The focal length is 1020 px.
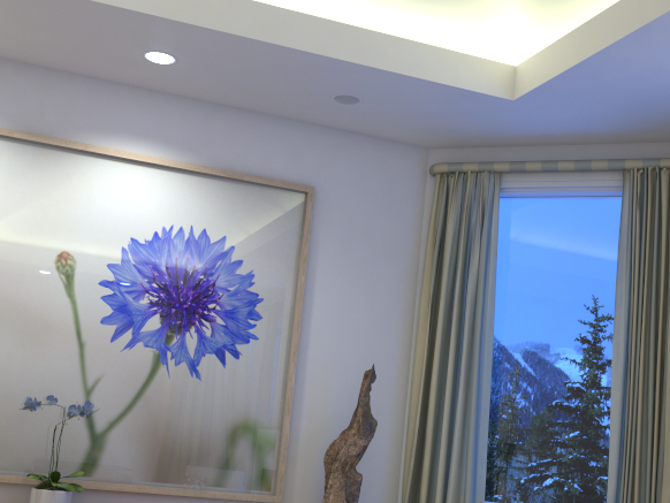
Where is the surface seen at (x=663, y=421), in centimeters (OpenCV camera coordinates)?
(141, 73, 429)

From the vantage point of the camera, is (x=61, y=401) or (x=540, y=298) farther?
(x=540, y=298)

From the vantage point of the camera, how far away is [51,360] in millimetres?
4298

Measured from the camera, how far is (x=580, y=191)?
472 cm

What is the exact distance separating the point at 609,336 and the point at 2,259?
105 inches

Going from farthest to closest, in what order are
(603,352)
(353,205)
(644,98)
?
1. (353,205)
2. (603,352)
3. (644,98)

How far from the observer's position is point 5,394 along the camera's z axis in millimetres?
4216

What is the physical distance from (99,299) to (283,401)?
931mm

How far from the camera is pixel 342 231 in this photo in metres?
4.84

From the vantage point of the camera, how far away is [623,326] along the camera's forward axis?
4.44m

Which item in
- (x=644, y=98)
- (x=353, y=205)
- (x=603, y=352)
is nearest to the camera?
(x=644, y=98)

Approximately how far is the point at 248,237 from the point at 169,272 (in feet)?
1.29

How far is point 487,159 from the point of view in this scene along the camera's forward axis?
4.92 m

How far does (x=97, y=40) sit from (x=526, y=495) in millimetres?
2694

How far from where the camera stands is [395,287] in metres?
4.88

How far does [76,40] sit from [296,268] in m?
1.38

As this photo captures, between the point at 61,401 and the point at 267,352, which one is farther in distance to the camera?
the point at 267,352

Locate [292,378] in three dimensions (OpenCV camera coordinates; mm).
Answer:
(-191, 577, 4616)

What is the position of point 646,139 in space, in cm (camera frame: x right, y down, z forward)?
(140, -50, 458)

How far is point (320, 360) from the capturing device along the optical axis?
4.70 meters

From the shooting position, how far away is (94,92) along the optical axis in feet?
14.9

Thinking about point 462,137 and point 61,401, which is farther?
point 462,137

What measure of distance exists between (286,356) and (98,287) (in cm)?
89
